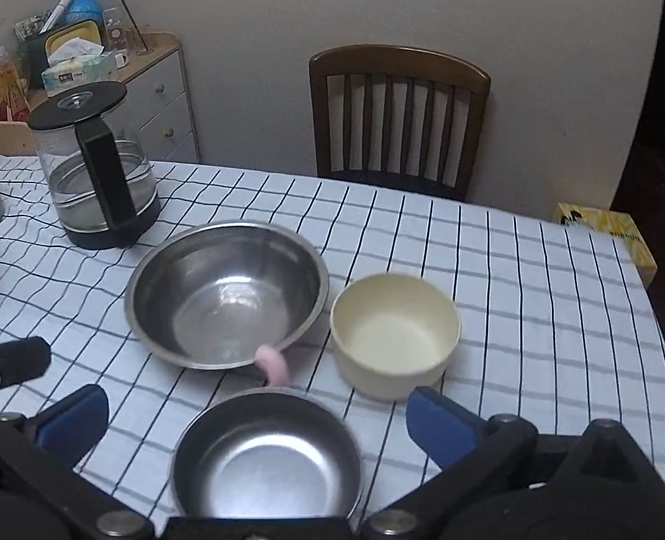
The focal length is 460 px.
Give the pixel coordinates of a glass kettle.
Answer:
(95, 176)

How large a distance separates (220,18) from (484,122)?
757 millimetres

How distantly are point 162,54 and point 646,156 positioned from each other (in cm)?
277.7

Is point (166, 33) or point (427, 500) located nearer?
point (427, 500)

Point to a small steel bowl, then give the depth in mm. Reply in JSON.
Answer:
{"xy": [269, 465], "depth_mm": 321}

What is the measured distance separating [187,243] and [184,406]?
0.577 ft

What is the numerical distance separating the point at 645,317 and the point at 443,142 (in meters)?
0.822

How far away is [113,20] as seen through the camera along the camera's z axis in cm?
104.0

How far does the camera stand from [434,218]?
1.916 ft

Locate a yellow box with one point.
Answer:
(608,226)

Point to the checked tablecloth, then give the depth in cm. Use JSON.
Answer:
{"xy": [549, 294], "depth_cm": 49.1}

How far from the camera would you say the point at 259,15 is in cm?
107.5

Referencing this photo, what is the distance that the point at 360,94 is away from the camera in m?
1.164

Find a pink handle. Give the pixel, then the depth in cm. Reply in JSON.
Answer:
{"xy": [274, 362], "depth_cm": 33.1}

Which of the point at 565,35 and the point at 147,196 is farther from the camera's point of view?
the point at 565,35

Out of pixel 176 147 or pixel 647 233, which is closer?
pixel 176 147

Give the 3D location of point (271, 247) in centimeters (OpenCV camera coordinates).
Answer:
(-6.4, -2.3, 48.0)

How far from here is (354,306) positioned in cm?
42.3

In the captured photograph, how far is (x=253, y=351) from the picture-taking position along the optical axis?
0.426 metres

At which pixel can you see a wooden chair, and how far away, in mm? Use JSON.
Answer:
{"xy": [400, 120], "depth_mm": 1197}

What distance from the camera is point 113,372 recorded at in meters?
0.400

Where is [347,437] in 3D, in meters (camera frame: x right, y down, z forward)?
(0.012, 0.110, 0.293)

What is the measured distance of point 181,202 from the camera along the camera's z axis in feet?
1.974
